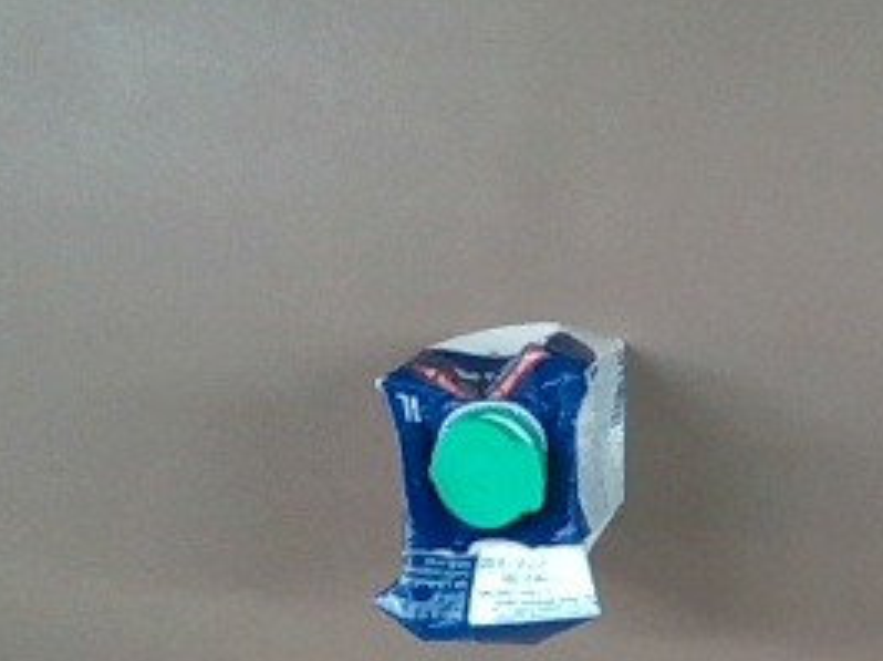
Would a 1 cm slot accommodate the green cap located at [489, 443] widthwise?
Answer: no
